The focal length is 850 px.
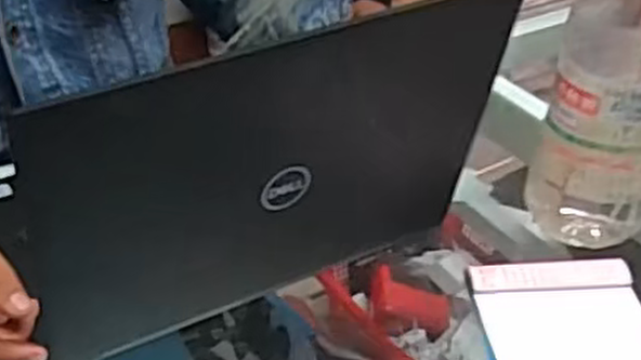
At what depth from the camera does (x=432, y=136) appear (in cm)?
56.7

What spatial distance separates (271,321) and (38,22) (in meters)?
0.335

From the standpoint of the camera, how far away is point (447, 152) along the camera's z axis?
0.581 meters

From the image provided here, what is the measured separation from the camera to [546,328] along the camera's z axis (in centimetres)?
55.1

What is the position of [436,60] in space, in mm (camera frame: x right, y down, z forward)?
(68, -70, 517)

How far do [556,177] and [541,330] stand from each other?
111 millimetres

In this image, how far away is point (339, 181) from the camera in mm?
557

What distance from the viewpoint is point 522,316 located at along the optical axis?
55.7cm

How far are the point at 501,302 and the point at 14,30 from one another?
39.8cm

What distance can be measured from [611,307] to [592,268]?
3.4 cm

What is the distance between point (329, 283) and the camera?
35.37 inches

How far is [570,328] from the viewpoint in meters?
0.552

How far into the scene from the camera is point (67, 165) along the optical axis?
0.423 metres

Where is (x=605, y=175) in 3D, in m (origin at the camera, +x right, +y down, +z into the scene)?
(0.188, -0.002, 0.583)

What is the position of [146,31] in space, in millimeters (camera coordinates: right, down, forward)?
(-146, -124, 712)

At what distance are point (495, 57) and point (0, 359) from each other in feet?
1.117

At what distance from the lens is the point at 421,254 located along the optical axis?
3.147 feet

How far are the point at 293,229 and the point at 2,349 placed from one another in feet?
0.665
